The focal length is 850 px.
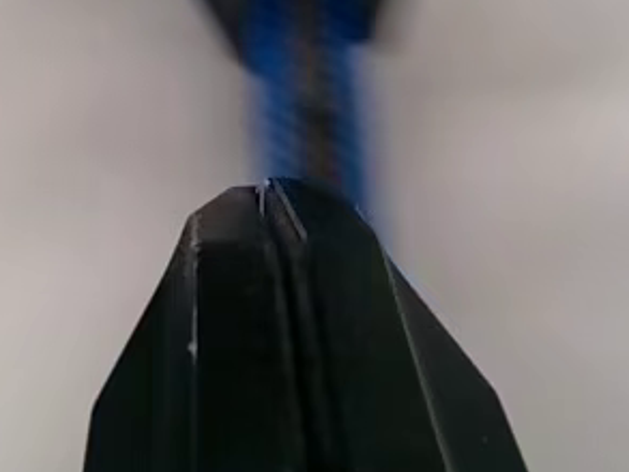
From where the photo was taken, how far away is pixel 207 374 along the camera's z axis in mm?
62

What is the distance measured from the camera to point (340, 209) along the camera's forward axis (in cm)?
7.9

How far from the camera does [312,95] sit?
0.368ft

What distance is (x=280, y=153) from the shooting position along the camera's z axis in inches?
4.43

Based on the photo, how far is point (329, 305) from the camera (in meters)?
0.067

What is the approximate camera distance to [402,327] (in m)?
0.068

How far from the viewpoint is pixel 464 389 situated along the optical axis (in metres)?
0.069

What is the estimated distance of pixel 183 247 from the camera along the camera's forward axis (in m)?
0.074

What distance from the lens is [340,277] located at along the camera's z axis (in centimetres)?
7.0
